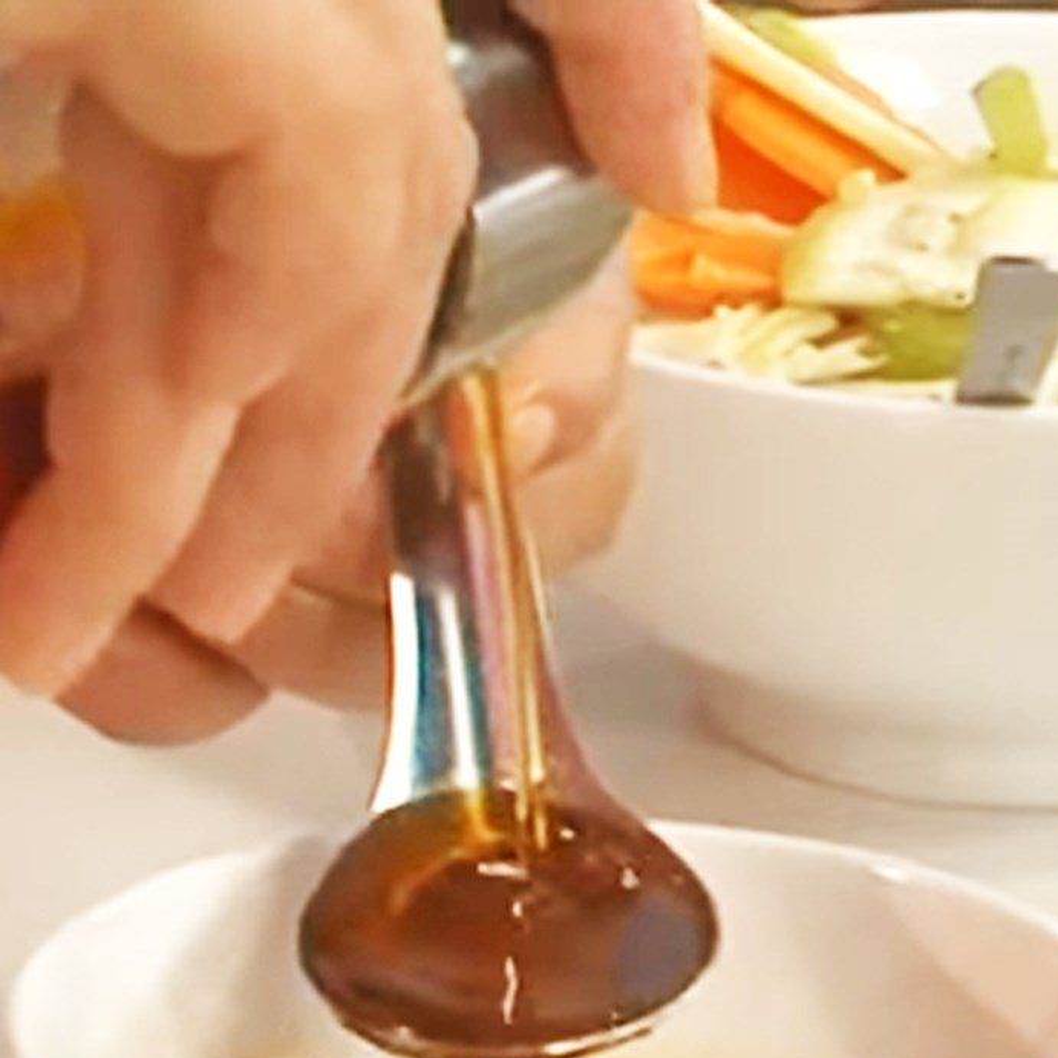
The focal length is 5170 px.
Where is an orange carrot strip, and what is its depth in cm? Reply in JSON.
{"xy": [790, 135], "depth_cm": 108.3}
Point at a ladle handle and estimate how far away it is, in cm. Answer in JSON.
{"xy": [432, 623], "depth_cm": 88.1}
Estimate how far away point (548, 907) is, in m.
0.841
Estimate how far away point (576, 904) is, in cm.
84.4
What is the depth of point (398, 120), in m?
0.729
